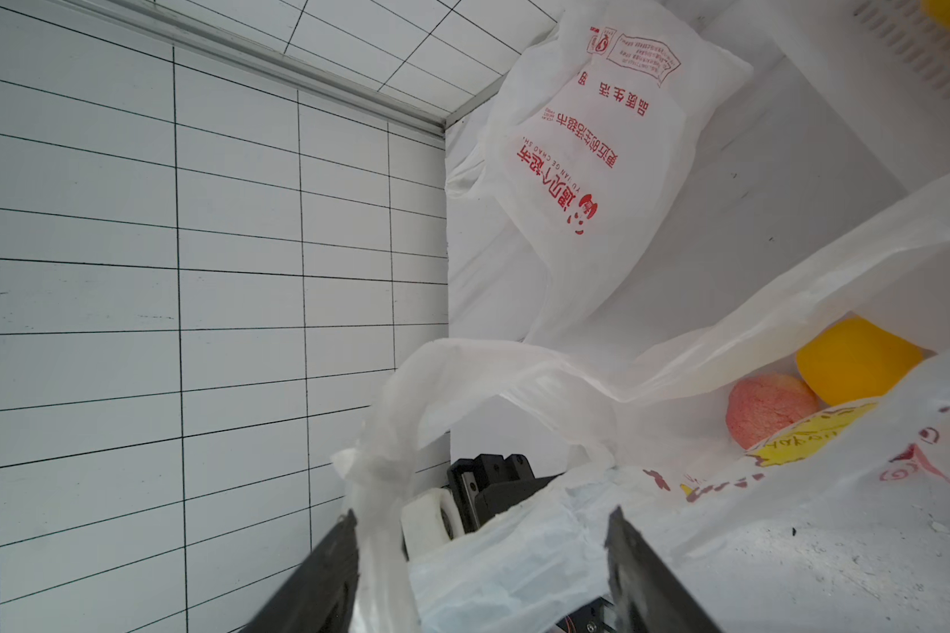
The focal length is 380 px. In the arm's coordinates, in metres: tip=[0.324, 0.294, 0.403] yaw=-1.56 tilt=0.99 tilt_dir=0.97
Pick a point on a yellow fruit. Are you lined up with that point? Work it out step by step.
Yellow fruit: at (858, 365)
Where the gripper would land, going straight down: (818, 400)
Offset right in the image ≈ 0.026 m
Offset up in the image ≈ 0.029 m
Image right, in the arm's axes = (cos(yaw), sin(yaw)) = (cos(-1.56), sin(-1.56)) = (0.011, -1.000)
Image up, in the arm's axes = (-sin(yaw), cos(yaw)) = (1.000, 0.011)
Move = offset right · image right + offset up · image up = 0.026 · (0.011, -1.000) + 0.029 · (1.000, 0.011) = (0.029, -0.026) m
Target = tip + move = (0.324, 0.294) + (0.029, -0.026) = (0.353, 0.268) m
Distance to move = √(0.029² + (-0.026)²) = 0.039 m
Lined up (within 0.02 m)? 0.039 ≥ 0.02, so no
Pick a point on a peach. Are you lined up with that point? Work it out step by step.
Peach: at (772, 408)
Where the gripper would land, going straight down: (818, 400)
Offset right in the image ≈ -0.027 m
Offset up in the image ≈ -0.009 m
Image right, in the arm's axes = (cos(yaw), sin(yaw)) = (cos(-1.56), sin(-1.56)) = (0.011, -1.000)
Image up, in the arm's axes = (-sin(yaw), cos(yaw)) = (1.000, 0.011)
Move = offset right · image right + offset up · image up = -0.027 · (0.011, -1.000) + (-0.009) · (1.000, 0.011) = (-0.009, 0.027) m
Target = tip + move = (0.324, 0.294) + (-0.009, 0.027) = (0.315, 0.321) m
Distance to move = √((-0.009)² + 0.027²) = 0.028 m
Lined up (within 0.02 m)? 0.028 ≥ 0.02, so no
